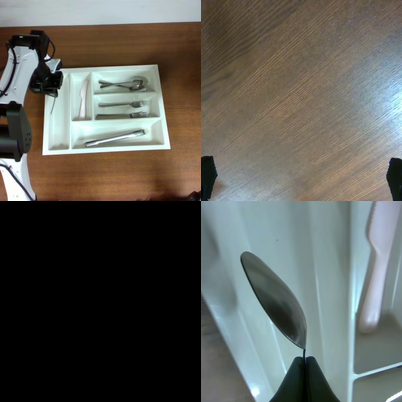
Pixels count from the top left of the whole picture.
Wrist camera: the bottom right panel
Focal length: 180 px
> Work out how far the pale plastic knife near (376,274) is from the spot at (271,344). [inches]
The distance from the pale plastic knife near (376,274) to the spot at (271,344) is 5.0 inches.
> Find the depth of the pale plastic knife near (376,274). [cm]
The distance from the camera to the pale plastic knife near (376,274) is 16.9 centimetres.
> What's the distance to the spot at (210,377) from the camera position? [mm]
Looking through the camera, the spot at (210,377) is about 209 millimetres away.
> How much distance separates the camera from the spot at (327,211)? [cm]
Along the camera's viewing axis, the spot at (327,211) is 13.6 centimetres out.
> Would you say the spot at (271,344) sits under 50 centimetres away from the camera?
yes
